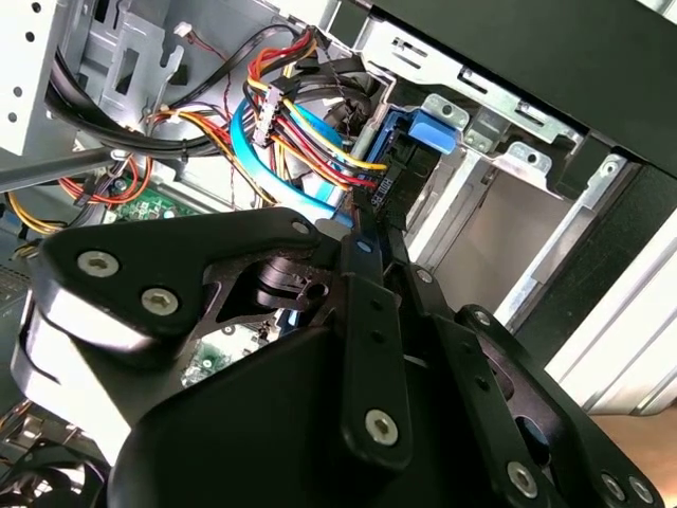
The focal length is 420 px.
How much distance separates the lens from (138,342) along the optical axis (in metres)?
0.07

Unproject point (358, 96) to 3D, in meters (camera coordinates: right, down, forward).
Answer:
(0.012, -0.091, 0.245)

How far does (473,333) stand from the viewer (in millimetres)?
101

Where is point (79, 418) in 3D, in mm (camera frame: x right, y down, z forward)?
(-43, 28, 69)

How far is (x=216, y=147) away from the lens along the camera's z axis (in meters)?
0.26

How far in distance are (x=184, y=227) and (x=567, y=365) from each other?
38.2 centimetres

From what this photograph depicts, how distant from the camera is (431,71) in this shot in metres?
0.14

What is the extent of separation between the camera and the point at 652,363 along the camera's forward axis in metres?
0.37

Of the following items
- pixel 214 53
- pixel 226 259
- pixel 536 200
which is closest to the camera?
pixel 226 259

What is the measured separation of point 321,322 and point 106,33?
0.975 ft

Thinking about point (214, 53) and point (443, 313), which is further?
point (214, 53)

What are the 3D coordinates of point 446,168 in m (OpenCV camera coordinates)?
(0.044, -0.033, 0.167)

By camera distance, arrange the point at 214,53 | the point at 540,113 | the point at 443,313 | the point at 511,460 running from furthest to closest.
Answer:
the point at 214,53, the point at 540,113, the point at 443,313, the point at 511,460

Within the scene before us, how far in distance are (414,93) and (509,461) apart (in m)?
0.12

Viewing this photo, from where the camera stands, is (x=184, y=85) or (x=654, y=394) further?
(x=654, y=394)

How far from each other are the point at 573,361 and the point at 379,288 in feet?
1.13

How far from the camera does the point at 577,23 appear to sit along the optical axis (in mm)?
126

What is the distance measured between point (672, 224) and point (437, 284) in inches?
11.78

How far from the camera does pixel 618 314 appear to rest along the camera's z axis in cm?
34.9

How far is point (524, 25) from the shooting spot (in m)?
0.13

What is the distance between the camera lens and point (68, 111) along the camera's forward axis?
0.21 meters

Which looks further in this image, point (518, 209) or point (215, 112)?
point (215, 112)

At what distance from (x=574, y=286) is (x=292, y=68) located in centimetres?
18.0
